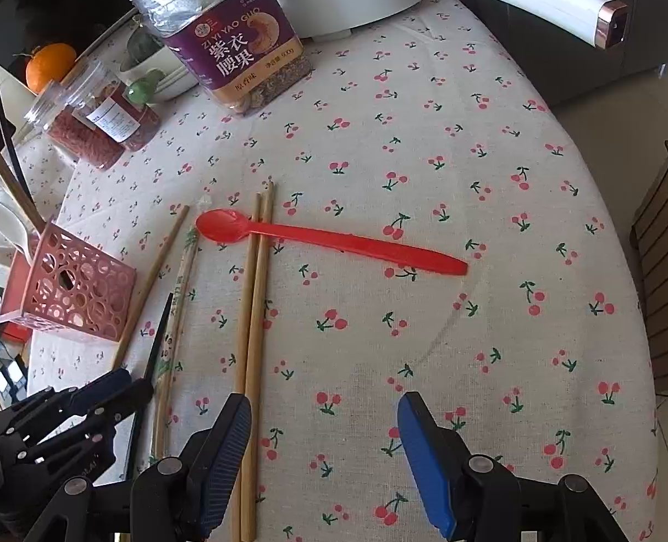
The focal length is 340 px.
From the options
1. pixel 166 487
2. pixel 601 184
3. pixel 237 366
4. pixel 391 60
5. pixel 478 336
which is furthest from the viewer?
pixel 601 184

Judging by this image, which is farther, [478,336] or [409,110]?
[409,110]

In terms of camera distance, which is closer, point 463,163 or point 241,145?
point 463,163

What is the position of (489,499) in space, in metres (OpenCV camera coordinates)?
(0.036, 0.050, 0.057)

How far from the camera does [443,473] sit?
69 mm

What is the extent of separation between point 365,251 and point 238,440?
12.5 centimetres

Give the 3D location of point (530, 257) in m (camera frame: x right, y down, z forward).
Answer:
(0.106, -0.010, 0.161)

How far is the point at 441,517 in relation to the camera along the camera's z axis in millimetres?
63

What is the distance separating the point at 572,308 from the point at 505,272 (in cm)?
4.1

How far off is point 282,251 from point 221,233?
0.052 m

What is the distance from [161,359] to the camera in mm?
211

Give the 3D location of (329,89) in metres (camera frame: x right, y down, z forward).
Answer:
(-0.003, -0.159, 0.265)

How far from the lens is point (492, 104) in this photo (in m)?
0.208

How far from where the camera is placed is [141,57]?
0.302 metres

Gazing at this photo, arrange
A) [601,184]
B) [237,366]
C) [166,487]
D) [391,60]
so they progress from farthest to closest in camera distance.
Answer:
[601,184] → [391,60] → [237,366] → [166,487]

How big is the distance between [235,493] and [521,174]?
10.10 inches

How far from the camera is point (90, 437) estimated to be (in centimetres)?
13.3

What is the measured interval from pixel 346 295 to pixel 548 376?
0.116 metres

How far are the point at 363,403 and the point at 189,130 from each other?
1.024 feet

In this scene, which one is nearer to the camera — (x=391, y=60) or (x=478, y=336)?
(x=478, y=336)

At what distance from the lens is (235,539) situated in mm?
145

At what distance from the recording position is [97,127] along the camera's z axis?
308mm

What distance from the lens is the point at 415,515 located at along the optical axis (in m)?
0.128
